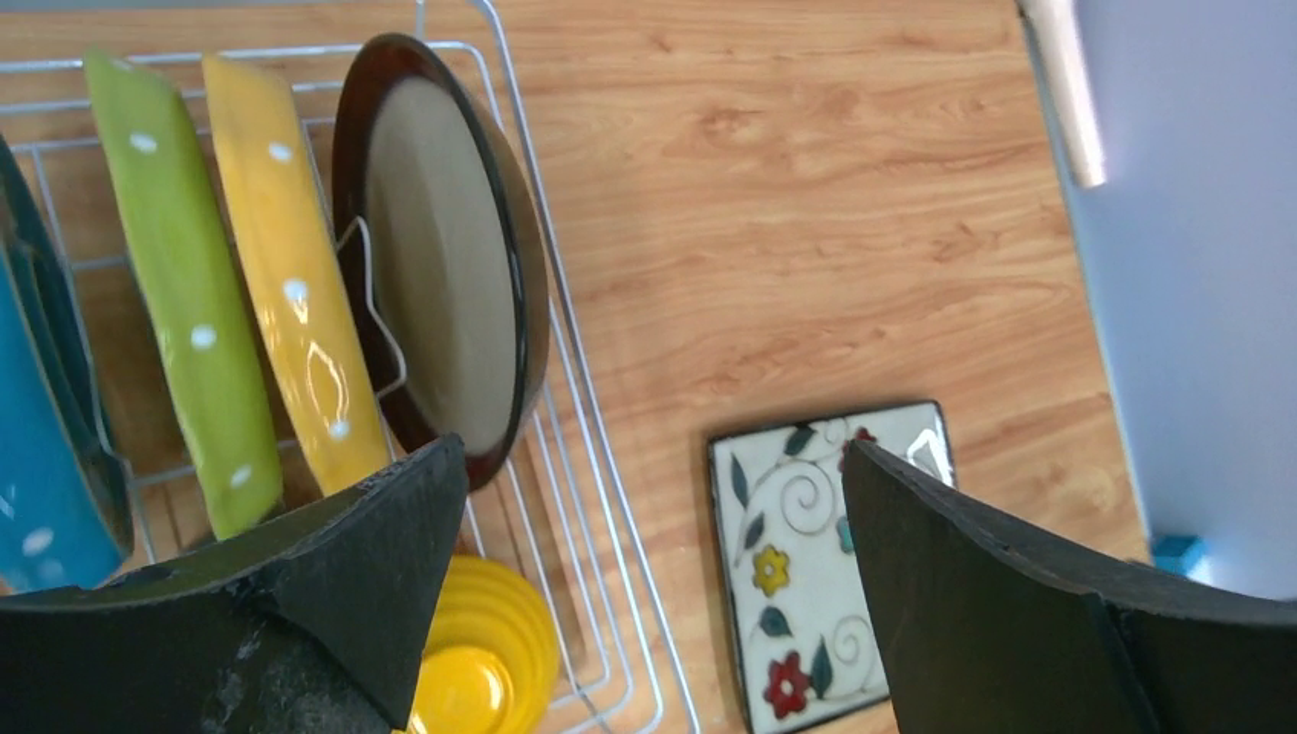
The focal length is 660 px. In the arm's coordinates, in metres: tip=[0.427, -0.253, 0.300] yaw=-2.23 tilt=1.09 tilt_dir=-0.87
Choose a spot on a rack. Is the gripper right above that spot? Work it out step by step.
Rack: at (546, 520)
Spot straight below the gripper: (486, 466)
Offset right in the picture ≈ 0.039 m
Offset up in the picture ≈ -0.033 m
Picture right, in the arm's axes = (cos(yaw), sin(yaw)) = (cos(-2.23), sin(-2.23)) = (-0.612, -0.790)
Picture up, in the arm's axes = (-sin(yaw), cos(yaw)) = (0.790, -0.612)
Move = offset right × picture right + offset up × picture up = 0.039 × (-0.612, -0.790) + (-0.033) × (0.790, -0.612) = (-0.050, -0.011) m
Target = tip + move = (0.427, -0.253) + (-0.050, -0.011) = (0.377, -0.264) m
Distance to move = √((-0.050)² + (-0.011)²) = 0.051 m
Lined up (within 0.02 m)? 0.051 ≥ 0.02, so no
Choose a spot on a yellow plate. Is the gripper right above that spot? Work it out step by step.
Yellow plate: at (268, 179)
Spot straight below the gripper: (486, 466)
Offset right in the picture ≈ -0.097 m
Offset up in the picture ≈ 0.084 m
Picture right, in the arm's axes = (cos(yaw), sin(yaw)) = (cos(-2.23), sin(-2.23)) = (-0.612, -0.790)
Picture up, in the arm's axes = (-sin(yaw), cos(yaw)) = (0.790, -0.612)
Move = offset right × picture right + offset up × picture up = -0.097 × (-0.612, -0.790) + 0.084 × (0.790, -0.612) = (0.126, 0.025) m
Target = tip + move = (0.427, -0.253) + (0.126, 0.025) = (0.553, -0.228) m
Distance to move = √(0.126² + 0.025²) = 0.128 m
Lined up (within 0.02 m)? 0.128 ≥ 0.02, so no
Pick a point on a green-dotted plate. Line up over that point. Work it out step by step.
Green-dotted plate: at (169, 210)
Spot straight below the gripper: (486, 466)
Offset right in the picture ≈ -0.122 m
Offset up in the picture ≈ 0.070 m
Picture right, in the arm's axes = (cos(yaw), sin(yaw)) = (cos(-2.23), sin(-2.23)) = (-0.612, -0.790)
Picture up, in the arm's axes = (-sin(yaw), cos(yaw)) = (0.790, -0.612)
Move = offset right × picture right + offset up × picture up = -0.122 × (-0.612, -0.790) + 0.070 × (0.790, -0.612) = (0.130, 0.054) m
Target = tip + move = (0.427, -0.253) + (0.130, 0.054) = (0.557, -0.199) m
Distance to move = √(0.130² + 0.054²) = 0.141 m
Lined up before moving (within 0.02 m)? 0.141 ≥ 0.02, so no
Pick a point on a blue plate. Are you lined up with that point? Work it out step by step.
Blue plate: at (65, 511)
Spot straight below the gripper: (486, 466)
Offset right in the picture ≈ -0.148 m
Offset up in the picture ≈ -0.018 m
Picture right, in the arm's axes = (cos(yaw), sin(yaw)) = (cos(-2.23), sin(-2.23)) = (-0.612, -0.790)
Picture up, in the arm's axes = (-sin(yaw), cos(yaw)) = (0.790, -0.612)
Move = offset right × picture right + offset up × picture up = -0.148 × (-0.612, -0.790) + (-0.018) × (0.790, -0.612) = (0.076, 0.128) m
Target = tip + move = (0.427, -0.253) + (0.076, 0.128) = (0.503, -0.125) m
Distance to move = √(0.076² + 0.128²) = 0.149 m
Lined up (within 0.02 m)? 0.149 ≥ 0.02, so no
